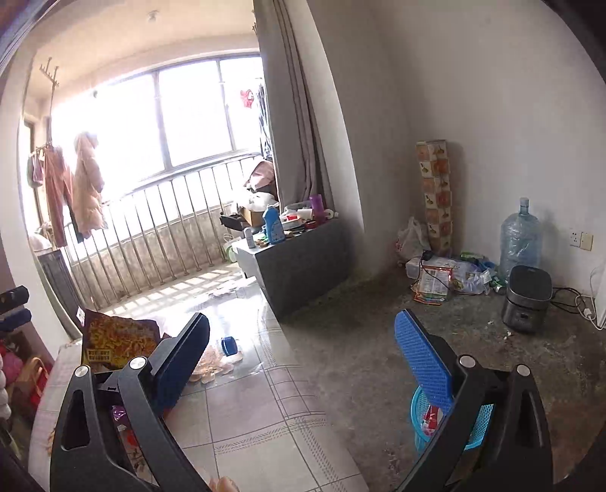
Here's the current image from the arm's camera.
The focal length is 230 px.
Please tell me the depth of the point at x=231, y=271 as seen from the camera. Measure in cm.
I'd say 209.4 cm.
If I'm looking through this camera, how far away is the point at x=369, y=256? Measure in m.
The camera is 1.409 m from the point at x=369, y=256.
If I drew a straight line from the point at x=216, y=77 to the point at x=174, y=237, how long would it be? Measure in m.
1.966 m or so.
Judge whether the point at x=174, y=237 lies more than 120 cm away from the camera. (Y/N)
Y
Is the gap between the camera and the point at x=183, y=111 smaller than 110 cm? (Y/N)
N
